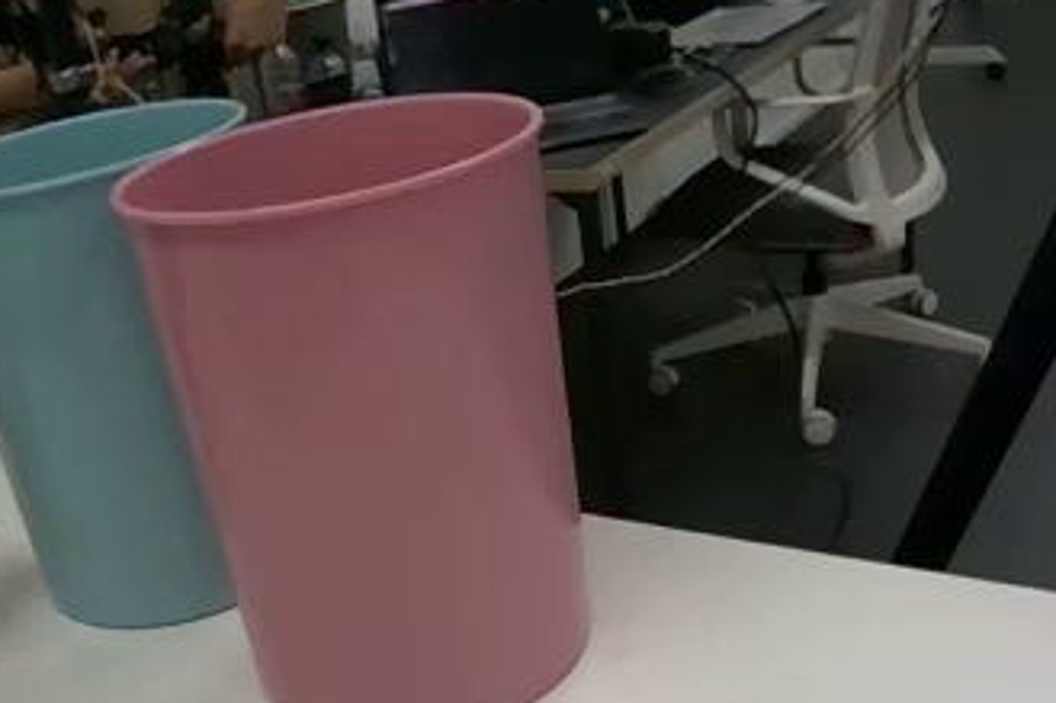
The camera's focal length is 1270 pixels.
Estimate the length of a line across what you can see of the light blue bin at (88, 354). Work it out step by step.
Real span ≈ 24.7 cm
Opposite edges: (73, 120), (73, 617)
Apparent span = 617 - 120 = 497 px
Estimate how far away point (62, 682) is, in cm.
57.6
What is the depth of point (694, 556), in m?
0.58
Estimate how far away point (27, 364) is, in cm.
55.2
